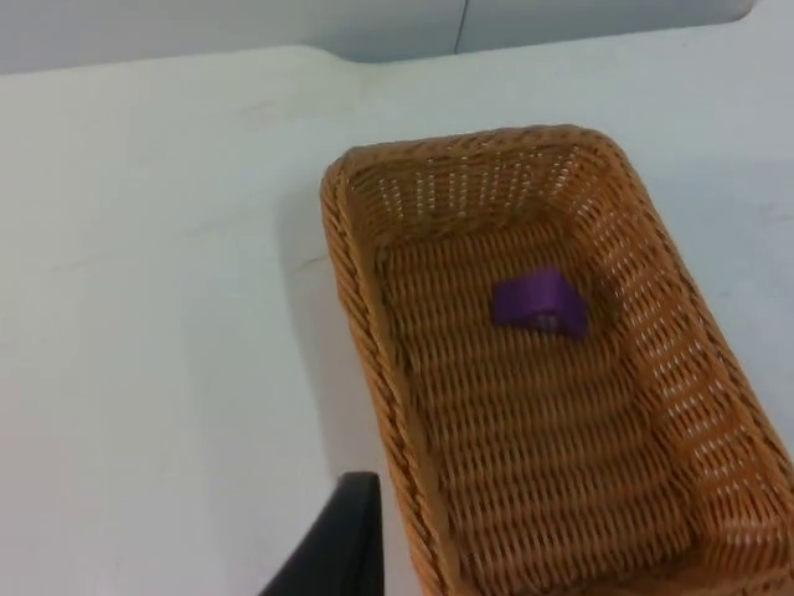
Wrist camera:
The block located at (x=536, y=302) is roughly 3.9 centimeters across.
A ruler laid along the block located at (x=536, y=302) would read about 6.3 centimeters.
The range from the camera to the block located at (x=536, y=302) is 46.3 centimeters.
